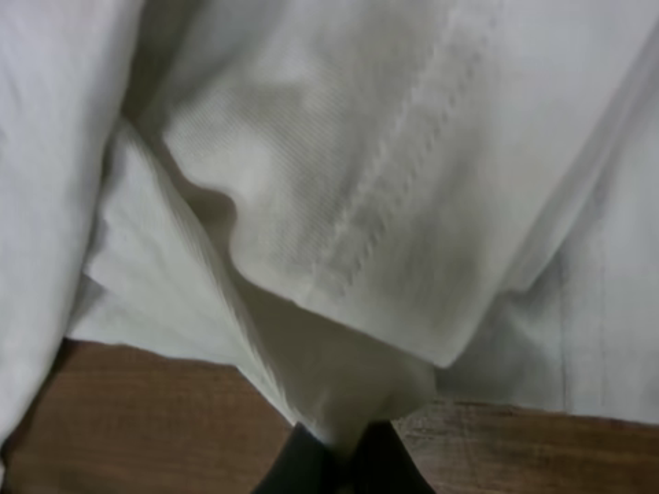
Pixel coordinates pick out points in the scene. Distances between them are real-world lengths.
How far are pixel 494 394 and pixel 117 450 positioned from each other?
0.16 m

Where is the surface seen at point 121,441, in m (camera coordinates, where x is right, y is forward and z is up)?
(-0.081, 0.175, -0.076)

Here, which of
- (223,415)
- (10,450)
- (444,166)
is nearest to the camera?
(444,166)

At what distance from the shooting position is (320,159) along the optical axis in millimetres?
71

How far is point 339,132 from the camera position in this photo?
69mm

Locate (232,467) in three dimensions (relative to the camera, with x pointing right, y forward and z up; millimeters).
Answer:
(-32, 147, -73)

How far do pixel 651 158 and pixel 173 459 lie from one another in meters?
0.17

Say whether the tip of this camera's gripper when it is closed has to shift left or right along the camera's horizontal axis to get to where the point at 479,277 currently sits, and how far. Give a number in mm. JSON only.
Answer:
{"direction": "right", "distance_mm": 21}

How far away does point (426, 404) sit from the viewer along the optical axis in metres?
0.10

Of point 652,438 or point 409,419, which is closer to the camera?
point 652,438

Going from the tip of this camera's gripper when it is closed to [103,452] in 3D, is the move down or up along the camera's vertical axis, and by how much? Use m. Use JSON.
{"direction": "down", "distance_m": 0.050}

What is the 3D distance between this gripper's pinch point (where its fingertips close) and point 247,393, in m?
0.05

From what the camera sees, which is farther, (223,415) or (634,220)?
(223,415)

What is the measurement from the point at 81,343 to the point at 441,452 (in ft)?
0.44

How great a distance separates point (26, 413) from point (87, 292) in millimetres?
111

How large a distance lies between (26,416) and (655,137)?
256mm

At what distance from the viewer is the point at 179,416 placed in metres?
0.15

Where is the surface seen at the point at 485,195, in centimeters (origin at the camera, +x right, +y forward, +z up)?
(2.3, 6.6, 0.8)

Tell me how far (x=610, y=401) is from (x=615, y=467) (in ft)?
0.05

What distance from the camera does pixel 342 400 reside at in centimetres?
8.2

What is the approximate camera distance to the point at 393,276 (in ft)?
0.23

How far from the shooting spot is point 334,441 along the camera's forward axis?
70 mm

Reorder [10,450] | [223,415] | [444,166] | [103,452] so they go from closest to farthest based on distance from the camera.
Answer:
[444,166]
[223,415]
[103,452]
[10,450]

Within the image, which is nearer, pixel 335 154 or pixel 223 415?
pixel 335 154

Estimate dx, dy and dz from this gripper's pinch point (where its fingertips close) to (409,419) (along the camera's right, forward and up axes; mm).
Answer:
(17, 13, -7)

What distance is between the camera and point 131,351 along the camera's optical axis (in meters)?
0.15

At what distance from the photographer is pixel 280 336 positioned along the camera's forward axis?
87 millimetres
